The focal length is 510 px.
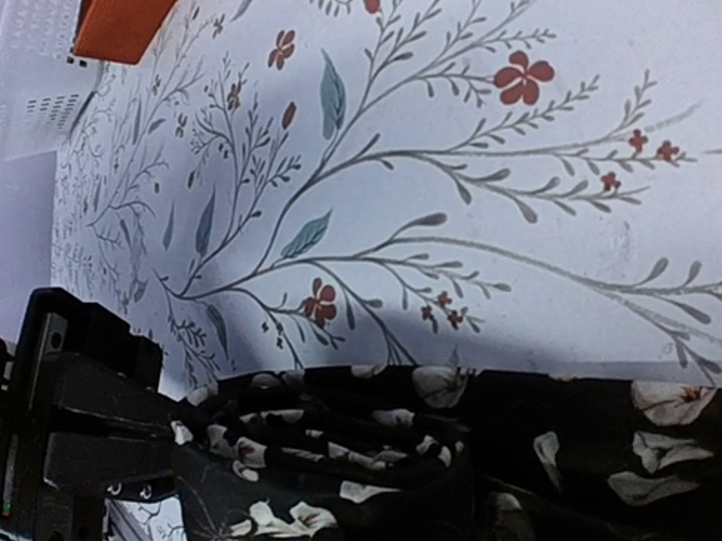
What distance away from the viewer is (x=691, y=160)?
0.077 metres

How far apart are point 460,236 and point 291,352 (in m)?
0.077

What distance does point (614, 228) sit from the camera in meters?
0.089

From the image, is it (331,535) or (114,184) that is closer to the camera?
(331,535)

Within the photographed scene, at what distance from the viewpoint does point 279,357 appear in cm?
17.2

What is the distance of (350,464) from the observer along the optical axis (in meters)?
0.093

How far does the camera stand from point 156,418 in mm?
153

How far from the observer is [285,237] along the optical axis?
0.169 meters

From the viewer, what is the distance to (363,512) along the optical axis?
0.267 ft

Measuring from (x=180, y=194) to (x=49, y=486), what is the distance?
15.0cm

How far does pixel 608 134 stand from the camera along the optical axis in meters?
0.090

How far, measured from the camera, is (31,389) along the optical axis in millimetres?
153

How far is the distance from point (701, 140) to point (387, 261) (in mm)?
83

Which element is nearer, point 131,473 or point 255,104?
point 131,473

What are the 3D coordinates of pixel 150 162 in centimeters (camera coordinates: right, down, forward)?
(-12.5, -6.4, 27.8)

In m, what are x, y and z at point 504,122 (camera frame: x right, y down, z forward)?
(0.032, -0.034, 0.107)

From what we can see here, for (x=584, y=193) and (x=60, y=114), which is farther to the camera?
(x=60, y=114)

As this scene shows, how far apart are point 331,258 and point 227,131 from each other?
0.090 m

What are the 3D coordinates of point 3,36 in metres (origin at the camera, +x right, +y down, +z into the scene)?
(-0.293, -0.189, 0.312)

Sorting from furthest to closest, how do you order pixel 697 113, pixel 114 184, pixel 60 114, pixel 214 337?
pixel 60 114 → pixel 114 184 → pixel 214 337 → pixel 697 113

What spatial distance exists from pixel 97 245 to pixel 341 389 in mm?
328

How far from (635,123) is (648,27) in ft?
0.069

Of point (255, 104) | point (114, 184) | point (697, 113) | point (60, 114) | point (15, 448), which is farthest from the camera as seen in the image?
point (60, 114)
